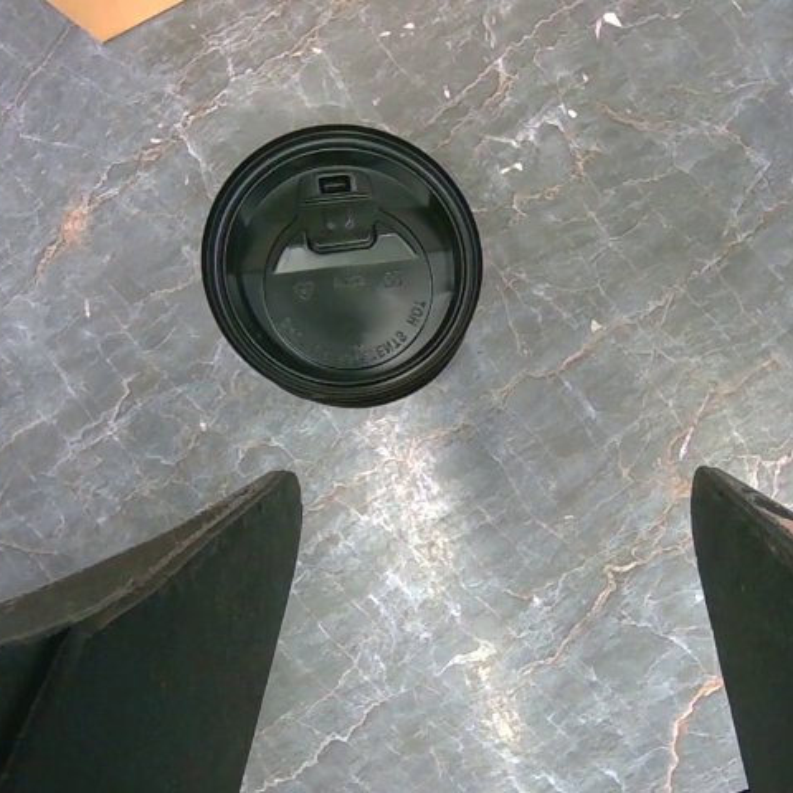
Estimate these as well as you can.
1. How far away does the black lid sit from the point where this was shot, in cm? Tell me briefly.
Seen from the camera, the black lid lies at a depth of 24.9 cm.
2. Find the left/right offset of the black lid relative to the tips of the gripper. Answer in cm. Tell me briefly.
Taken left-right from the claw, the black lid is located 5.3 cm left.
